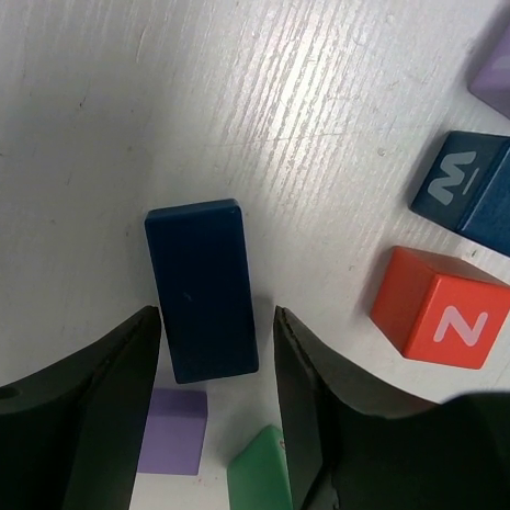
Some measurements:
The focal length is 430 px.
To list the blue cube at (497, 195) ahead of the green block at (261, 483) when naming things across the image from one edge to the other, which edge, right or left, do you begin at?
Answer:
right
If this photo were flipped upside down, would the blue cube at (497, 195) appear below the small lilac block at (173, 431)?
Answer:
yes
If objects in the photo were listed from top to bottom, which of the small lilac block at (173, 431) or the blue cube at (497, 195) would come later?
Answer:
the small lilac block
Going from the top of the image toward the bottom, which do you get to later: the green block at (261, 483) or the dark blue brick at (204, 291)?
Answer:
the green block
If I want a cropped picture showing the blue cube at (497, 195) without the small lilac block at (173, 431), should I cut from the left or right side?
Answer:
left
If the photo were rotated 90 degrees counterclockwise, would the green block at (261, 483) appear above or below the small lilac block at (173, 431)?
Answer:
above
